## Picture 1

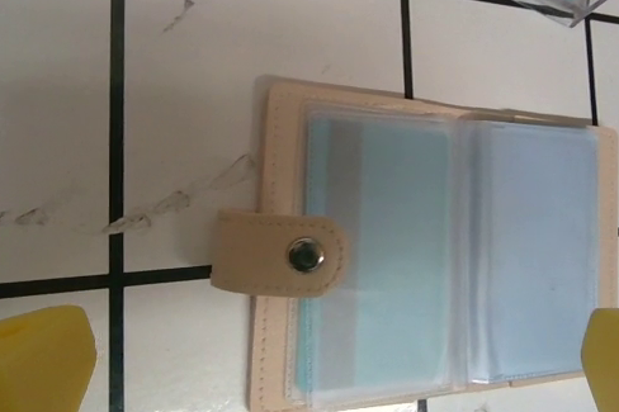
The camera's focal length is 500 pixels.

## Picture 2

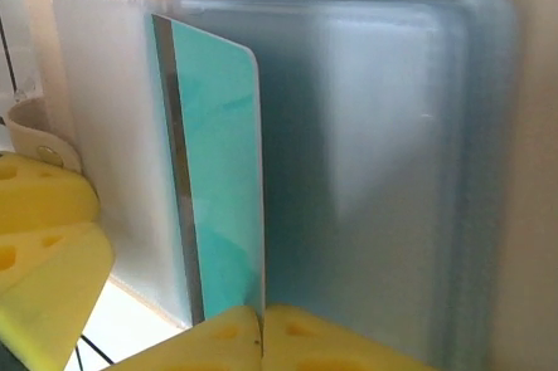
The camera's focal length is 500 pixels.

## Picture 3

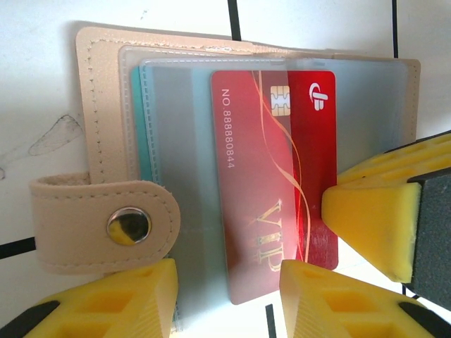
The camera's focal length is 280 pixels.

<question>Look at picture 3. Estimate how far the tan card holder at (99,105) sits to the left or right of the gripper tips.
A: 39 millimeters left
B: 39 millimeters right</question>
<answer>A</answer>
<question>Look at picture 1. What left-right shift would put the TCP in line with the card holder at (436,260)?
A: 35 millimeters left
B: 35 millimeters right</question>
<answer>B</answer>
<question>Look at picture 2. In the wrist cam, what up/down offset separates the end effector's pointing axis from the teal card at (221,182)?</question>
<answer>19 millimeters up</answer>
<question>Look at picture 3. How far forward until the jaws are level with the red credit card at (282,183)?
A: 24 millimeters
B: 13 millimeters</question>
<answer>A</answer>
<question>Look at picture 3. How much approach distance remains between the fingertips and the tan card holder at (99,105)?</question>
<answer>14 millimeters</answer>
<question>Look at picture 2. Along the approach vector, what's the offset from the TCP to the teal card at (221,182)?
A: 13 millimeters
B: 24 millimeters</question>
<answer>B</answer>
